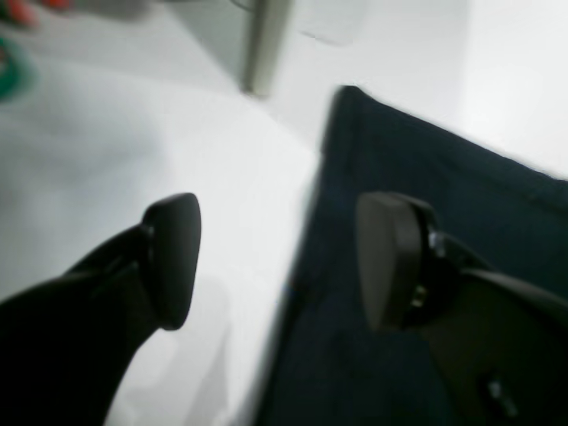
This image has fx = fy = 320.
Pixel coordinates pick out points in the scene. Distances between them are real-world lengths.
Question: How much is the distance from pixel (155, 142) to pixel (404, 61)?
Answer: 10.1 in

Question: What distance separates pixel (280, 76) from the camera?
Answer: 11.9 in

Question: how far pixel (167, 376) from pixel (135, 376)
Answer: 0.8 in

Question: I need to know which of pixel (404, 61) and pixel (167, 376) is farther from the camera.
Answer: Pixel (404, 61)

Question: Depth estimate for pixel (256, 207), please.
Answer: 10.0 in

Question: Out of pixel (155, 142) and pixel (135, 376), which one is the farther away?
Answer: Pixel (155, 142)

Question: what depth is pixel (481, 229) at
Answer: 10.6 in

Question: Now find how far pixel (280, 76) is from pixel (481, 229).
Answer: 8.8 in

